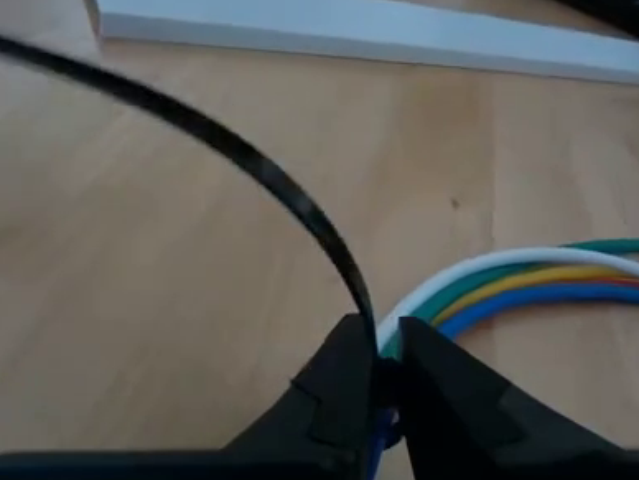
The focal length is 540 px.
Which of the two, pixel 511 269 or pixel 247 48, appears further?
pixel 247 48

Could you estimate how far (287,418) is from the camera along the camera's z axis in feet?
0.215

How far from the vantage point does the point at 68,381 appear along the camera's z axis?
10.4cm

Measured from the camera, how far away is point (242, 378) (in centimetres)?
11.4

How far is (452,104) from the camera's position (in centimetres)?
23.1

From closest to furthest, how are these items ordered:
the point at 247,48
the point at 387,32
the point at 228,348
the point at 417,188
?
the point at 228,348, the point at 417,188, the point at 247,48, the point at 387,32

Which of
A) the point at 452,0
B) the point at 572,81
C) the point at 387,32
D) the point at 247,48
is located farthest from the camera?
the point at 452,0

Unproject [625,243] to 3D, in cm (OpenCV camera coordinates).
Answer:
(11.3, 0.1, 19.1)

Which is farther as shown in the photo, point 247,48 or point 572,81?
point 572,81

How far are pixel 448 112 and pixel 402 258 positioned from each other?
3.83 inches

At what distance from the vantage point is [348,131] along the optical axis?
19.2cm

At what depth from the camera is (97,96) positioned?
166 millimetres

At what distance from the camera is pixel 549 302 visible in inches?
6.23

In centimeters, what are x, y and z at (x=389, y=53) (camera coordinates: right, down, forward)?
(3.2, -8.3, 23.9)

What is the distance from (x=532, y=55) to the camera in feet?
0.948

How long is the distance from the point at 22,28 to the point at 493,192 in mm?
169

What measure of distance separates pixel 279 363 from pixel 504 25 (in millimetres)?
271

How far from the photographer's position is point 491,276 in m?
0.155

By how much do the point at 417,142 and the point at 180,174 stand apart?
0.299 ft

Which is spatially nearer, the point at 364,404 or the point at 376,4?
the point at 364,404

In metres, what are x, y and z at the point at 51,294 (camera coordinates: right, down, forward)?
(-0.057, 0.012, 0.116)

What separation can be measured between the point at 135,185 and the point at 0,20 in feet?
0.281
